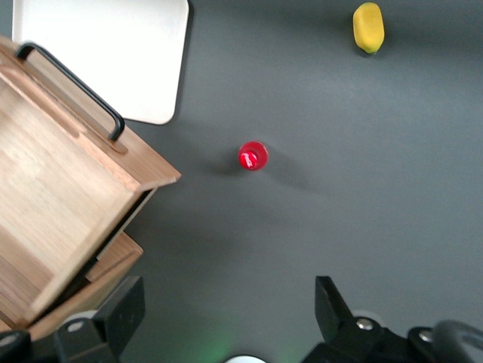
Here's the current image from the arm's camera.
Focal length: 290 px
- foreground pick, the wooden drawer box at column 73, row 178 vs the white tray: the wooden drawer box
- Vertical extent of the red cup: 19.2cm
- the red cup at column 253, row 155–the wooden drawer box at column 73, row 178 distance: 27.9cm
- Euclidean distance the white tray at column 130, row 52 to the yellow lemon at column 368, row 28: 47.7cm
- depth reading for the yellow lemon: 52.1cm
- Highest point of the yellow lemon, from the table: 4.6cm
